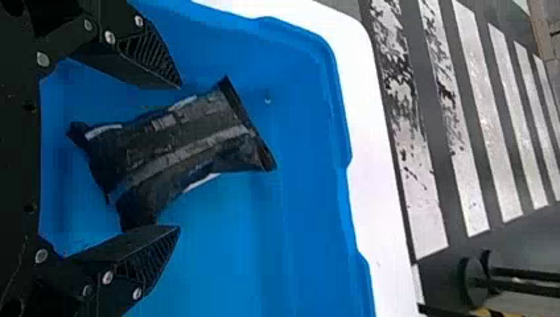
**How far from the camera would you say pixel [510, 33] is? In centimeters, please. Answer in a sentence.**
Pixel [510, 33] has a depth from the camera of 389.6 centimeters.

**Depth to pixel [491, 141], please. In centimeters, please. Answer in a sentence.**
Pixel [491, 141] sits 273.9 centimeters from the camera.

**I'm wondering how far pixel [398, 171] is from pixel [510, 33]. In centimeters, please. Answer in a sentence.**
The distance of pixel [510, 33] from pixel [398, 171] is about 372.6 centimeters.

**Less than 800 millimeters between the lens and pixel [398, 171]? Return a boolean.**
false

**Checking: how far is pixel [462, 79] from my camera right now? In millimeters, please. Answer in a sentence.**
The range from the camera to pixel [462, 79] is 2598 millimeters.

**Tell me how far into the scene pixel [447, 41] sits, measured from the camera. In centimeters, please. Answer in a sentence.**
In this image, the depth of pixel [447, 41] is roughly 256.9 centimeters.

